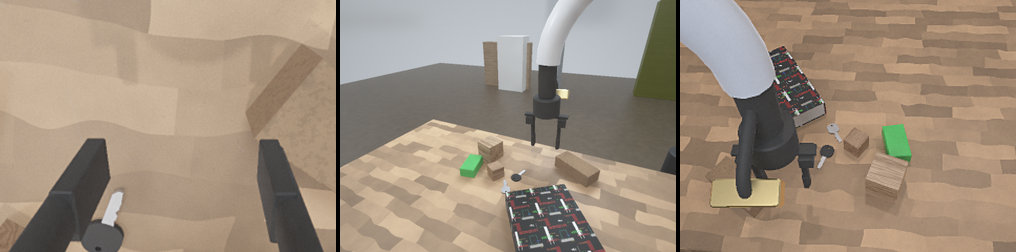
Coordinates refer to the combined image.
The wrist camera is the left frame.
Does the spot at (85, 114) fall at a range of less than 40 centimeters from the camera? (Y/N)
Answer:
Y
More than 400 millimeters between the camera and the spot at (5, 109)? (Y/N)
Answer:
N
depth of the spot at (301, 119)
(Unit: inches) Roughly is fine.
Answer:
approx. 5 inches
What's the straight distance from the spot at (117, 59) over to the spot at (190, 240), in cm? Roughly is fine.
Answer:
approx. 12 centimeters
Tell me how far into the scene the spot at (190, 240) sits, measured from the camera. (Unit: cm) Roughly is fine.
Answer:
approx. 21 centimeters
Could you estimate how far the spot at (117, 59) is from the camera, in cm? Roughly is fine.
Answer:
approx. 17 centimeters
